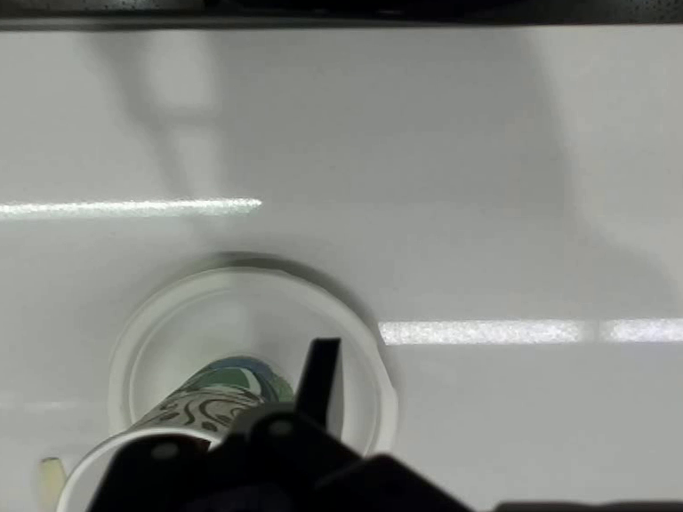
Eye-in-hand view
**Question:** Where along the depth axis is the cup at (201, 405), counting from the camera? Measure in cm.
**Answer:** 26.1

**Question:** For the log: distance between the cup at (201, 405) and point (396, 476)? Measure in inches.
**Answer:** 7.2

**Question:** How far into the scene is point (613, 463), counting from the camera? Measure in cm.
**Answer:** 33.3

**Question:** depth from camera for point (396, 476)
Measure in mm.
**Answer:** 93

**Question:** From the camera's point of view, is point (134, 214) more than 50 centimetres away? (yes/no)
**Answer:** no

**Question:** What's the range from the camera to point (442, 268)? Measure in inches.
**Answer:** 12.6

